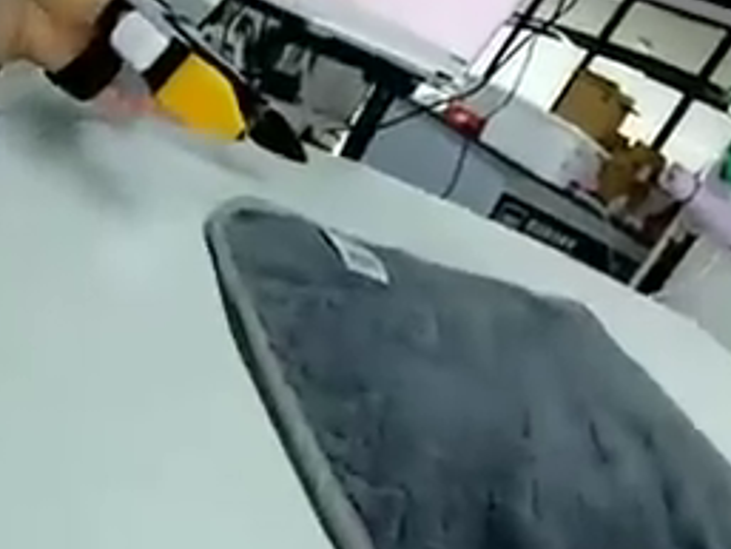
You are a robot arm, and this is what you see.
How far does the spot at <530, 135> lie from the point of view of this shot? A rough figure will do. -> ~2.20 m.
What's the depth to the towel seen at <467, 439>? A rough figure will do. -> ~0.21 m.
What is the true 3D distance from the spot at <382, 157> to the towel seen at <467, 439>? A rough figure will do. -> ~2.53 m.
Check which of the spot at <561, 450> and the spot at <66, 442> is farther from the camera. -> The spot at <561, 450>.
Tell me: the spot at <692, 311> or the spot at <7, 277>, which is nearer the camera? -> The spot at <7, 277>.
